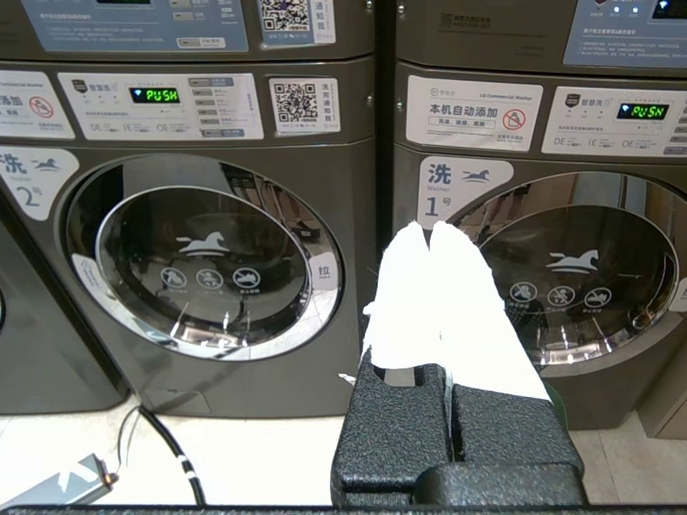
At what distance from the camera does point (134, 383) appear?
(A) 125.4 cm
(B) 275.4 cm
(A) 125.4 cm
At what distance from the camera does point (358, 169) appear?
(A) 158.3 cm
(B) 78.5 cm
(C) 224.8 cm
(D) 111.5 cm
(B) 78.5 cm
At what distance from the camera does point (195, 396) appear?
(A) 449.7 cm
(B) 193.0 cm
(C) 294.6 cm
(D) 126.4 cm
(D) 126.4 cm
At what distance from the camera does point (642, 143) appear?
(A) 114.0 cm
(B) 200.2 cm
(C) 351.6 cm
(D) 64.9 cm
(D) 64.9 cm
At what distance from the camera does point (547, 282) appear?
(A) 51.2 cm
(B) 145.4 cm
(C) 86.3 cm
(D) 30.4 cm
(C) 86.3 cm
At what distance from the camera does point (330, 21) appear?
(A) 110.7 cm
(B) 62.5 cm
(B) 62.5 cm
